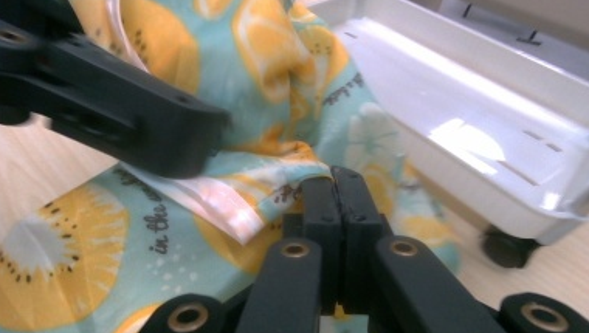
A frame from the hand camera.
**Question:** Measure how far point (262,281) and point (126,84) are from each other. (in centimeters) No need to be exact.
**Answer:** About 5 centimeters, straight-line.

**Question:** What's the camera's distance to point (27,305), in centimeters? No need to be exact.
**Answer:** 9 centimeters from the camera.

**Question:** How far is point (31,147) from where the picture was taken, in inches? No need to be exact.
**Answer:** Maybe 12 inches.

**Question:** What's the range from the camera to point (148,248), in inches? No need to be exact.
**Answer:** That's 4 inches.

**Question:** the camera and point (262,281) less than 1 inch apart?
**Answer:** no

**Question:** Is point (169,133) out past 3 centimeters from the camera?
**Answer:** yes

